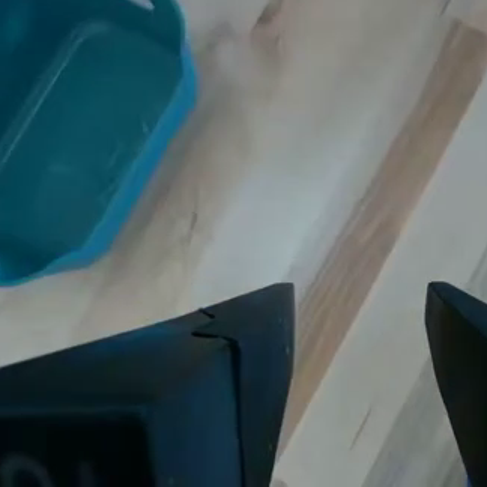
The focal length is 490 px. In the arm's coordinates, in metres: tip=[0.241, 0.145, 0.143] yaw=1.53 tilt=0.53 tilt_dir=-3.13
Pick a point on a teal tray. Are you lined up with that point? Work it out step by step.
Teal tray: pixel (27, 117)
Where the gripper would land: (345, 308)
Error right in the image ≈ -0.181 m
Error up in the image ≈ 0.109 m
Image right, in the arm's axes = (cos(yaw), sin(yaw)) = (cos(1.53), sin(1.53)) = (0.041, 0.999)
Image up, in the arm's axes = (-sin(yaw), cos(yaw)) = (-0.999, 0.041)
Move = error right · image right + error up · image up = -0.181 · (0.041, 0.999) + 0.109 · (-0.999, 0.041) = (-0.116, -0.176) m
Goal = tip + move = (0.241, 0.145) + (-0.116, -0.176) = (0.125, -0.031) m
Length of the move = √((-0.116)² + (-0.176)²) = 0.211 m
Lined up (within 0.02 m)? 0.211 ≥ 0.02, so no
